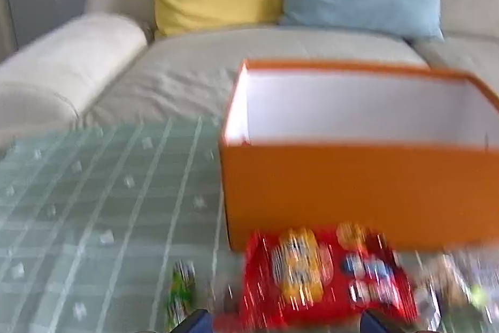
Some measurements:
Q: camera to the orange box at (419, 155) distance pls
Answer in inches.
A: 11.3 in
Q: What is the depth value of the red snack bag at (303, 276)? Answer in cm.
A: 28.0 cm
